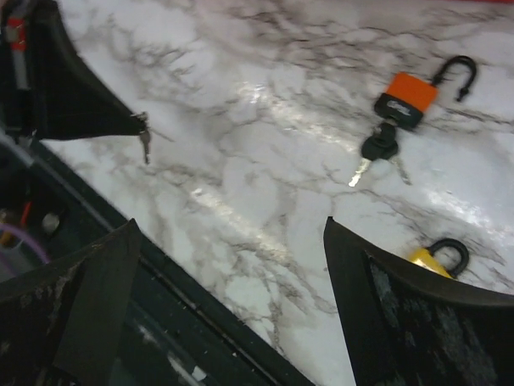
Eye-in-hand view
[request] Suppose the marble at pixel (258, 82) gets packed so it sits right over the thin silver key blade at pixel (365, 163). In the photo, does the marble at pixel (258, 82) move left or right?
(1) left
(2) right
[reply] (2)
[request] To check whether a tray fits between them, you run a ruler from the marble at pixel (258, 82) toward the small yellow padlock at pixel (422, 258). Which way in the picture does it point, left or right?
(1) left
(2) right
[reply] (2)
